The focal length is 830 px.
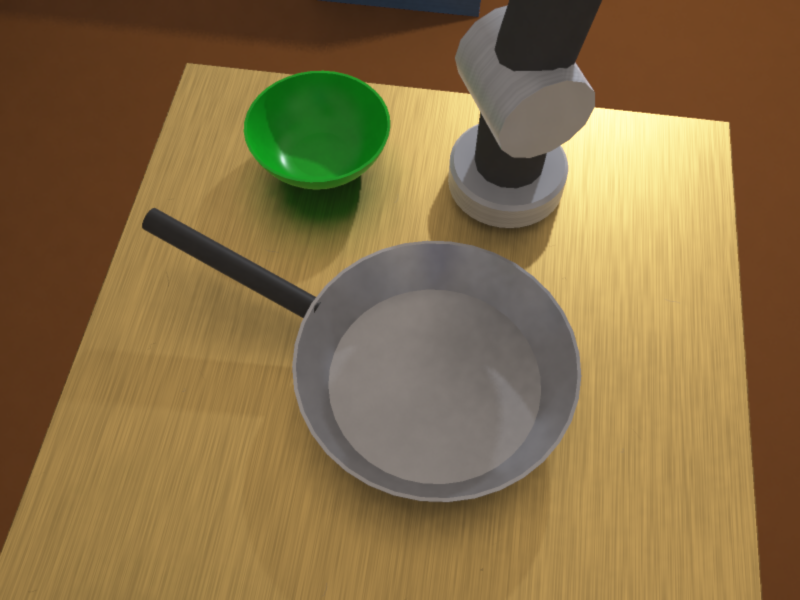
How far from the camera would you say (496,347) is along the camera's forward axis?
0.747 meters

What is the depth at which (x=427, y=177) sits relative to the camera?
0.848m

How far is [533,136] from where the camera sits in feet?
2.334

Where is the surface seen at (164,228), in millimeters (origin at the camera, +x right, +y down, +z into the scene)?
(-206, -63, 730)

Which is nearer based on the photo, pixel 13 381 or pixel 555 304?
pixel 555 304

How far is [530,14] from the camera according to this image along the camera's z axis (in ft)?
2.084

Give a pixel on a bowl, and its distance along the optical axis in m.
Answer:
[317, 129], 0.874 m

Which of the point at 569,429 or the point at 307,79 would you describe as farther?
the point at 307,79

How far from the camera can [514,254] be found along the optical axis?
2.629 ft

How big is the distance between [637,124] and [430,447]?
16.77 inches

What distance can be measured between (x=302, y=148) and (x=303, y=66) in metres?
1.385

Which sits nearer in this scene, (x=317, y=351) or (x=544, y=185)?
(x=317, y=351)

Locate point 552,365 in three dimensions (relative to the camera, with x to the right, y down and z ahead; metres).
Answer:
(0.132, 0.057, 0.721)

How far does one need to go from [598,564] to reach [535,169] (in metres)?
0.356

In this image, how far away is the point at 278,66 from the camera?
2.163 m

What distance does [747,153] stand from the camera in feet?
6.630

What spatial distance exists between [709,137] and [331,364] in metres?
0.468

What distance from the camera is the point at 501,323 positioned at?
0.759m
